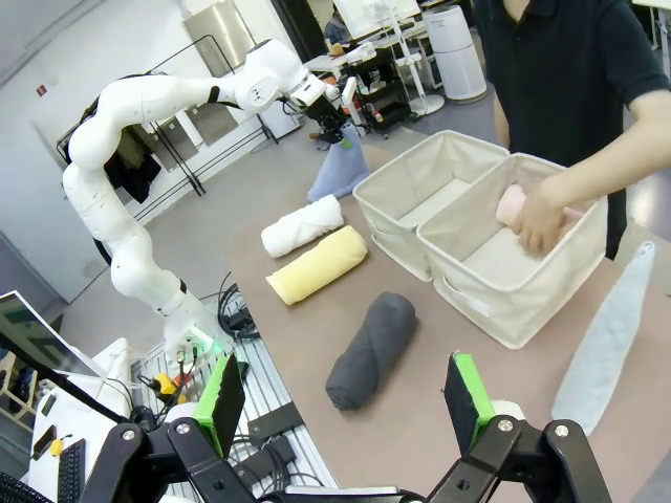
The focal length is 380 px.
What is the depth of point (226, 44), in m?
3.583
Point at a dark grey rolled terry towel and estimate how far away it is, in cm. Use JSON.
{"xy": [372, 351], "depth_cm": 57.6}
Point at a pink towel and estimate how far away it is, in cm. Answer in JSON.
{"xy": [513, 202], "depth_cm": 66.6}
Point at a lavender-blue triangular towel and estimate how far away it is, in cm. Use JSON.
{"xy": [341, 173], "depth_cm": 101.9}
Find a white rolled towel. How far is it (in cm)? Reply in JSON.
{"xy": [302, 224], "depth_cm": 93.1}
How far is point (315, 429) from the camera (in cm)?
59.5
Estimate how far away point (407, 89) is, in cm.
333.4
